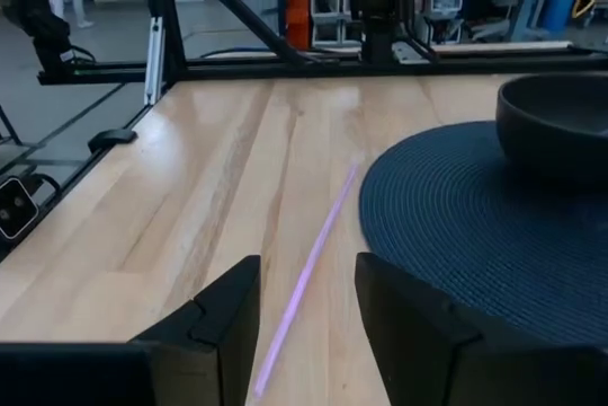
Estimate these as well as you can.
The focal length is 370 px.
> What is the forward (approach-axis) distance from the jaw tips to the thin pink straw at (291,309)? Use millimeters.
116
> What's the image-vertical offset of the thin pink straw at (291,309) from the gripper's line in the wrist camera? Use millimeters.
down: 102
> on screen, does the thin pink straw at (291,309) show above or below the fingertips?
below
